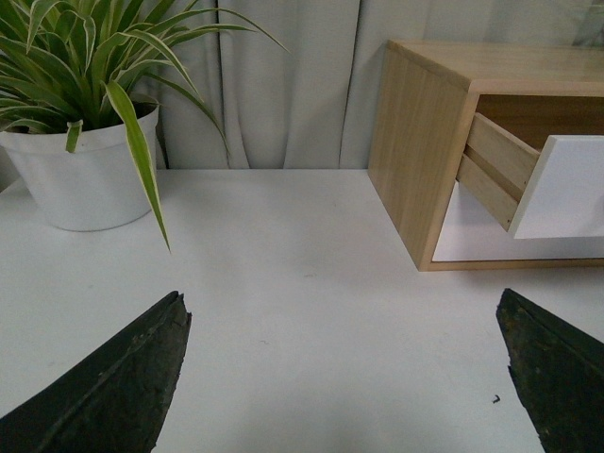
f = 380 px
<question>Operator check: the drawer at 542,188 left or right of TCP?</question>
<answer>right</answer>
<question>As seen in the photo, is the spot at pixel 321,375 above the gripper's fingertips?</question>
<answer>no</answer>
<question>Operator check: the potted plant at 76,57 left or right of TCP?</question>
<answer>left</answer>
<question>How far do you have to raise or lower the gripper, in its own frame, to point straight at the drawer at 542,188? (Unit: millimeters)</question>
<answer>37 mm down</answer>
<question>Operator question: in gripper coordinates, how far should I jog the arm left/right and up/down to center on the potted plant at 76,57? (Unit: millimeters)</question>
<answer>214 mm to the left / 35 mm up</answer>
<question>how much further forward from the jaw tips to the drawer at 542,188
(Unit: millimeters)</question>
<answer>162 mm</answer>
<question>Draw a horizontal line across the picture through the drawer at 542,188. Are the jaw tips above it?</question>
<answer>no</answer>
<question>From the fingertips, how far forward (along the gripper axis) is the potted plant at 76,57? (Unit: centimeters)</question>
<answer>29.5 cm</answer>
